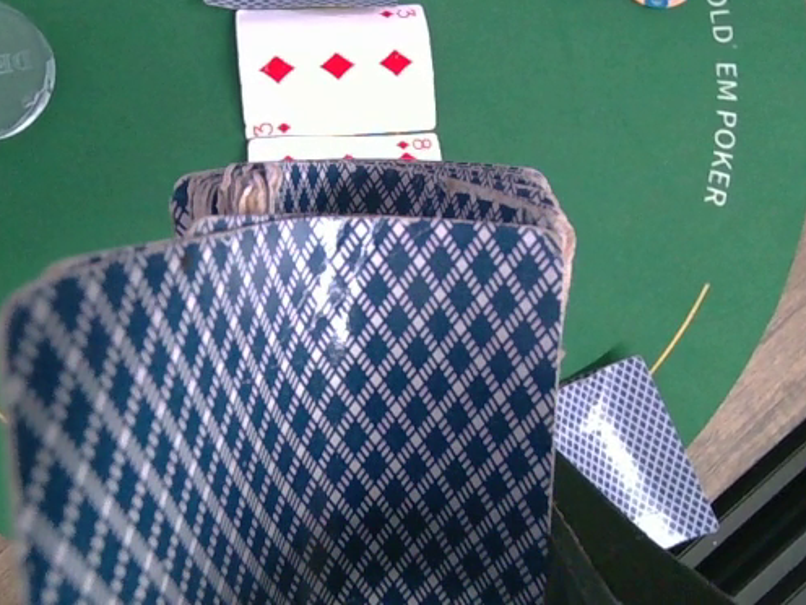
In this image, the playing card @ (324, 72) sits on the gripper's left.
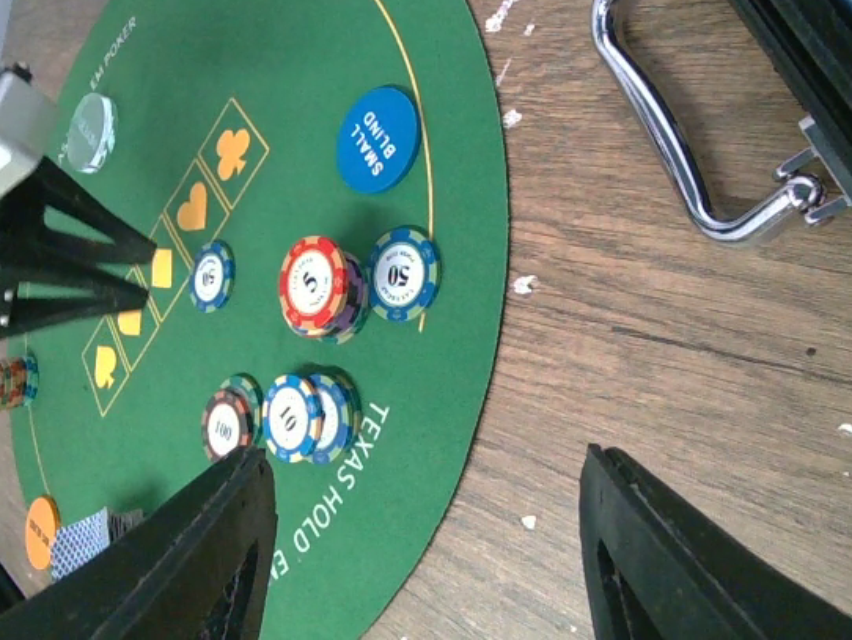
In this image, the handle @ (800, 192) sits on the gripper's right.
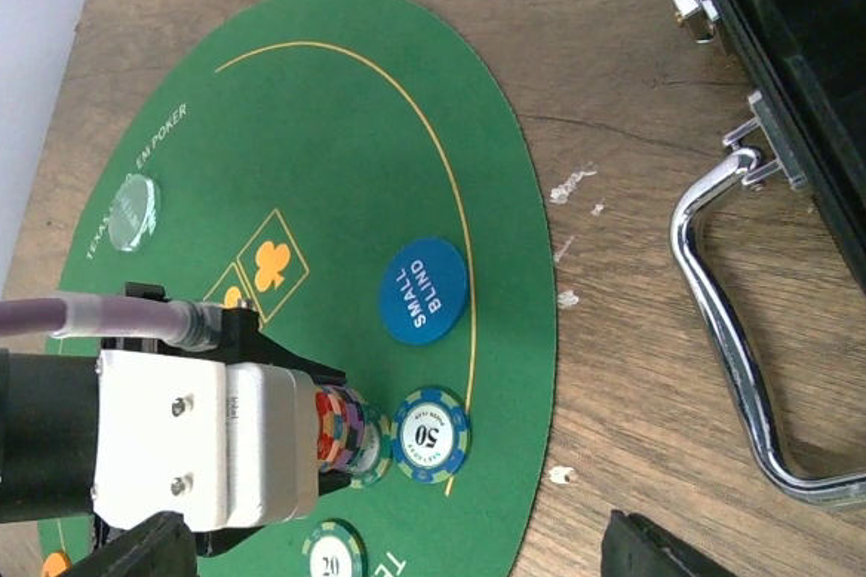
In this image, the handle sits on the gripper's right.
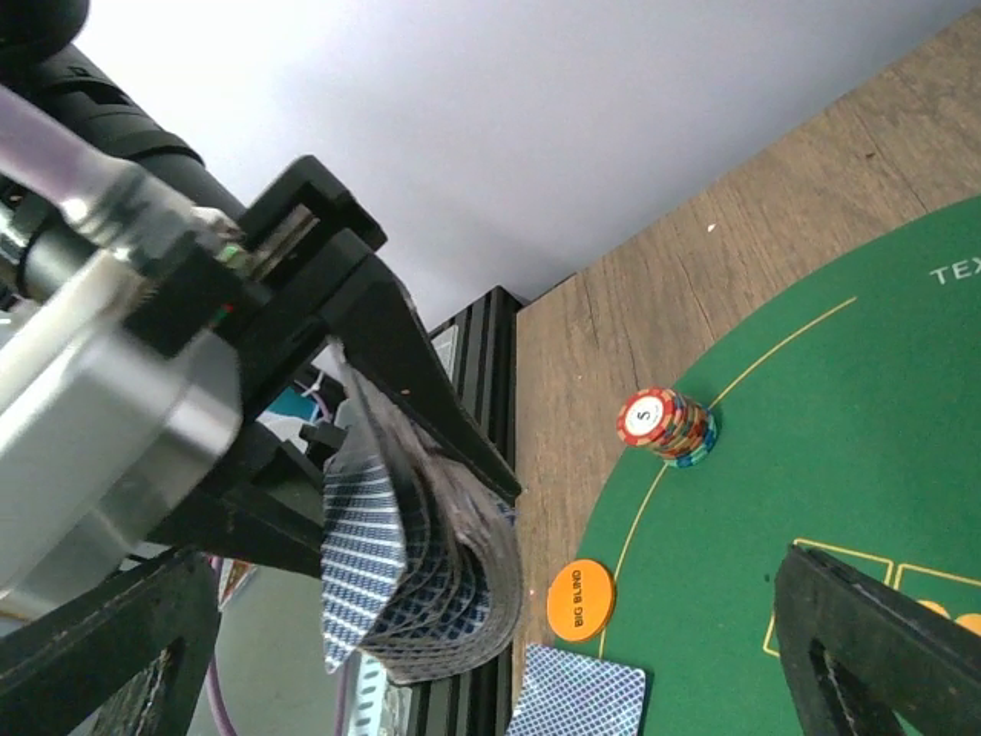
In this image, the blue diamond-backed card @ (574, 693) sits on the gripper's right.
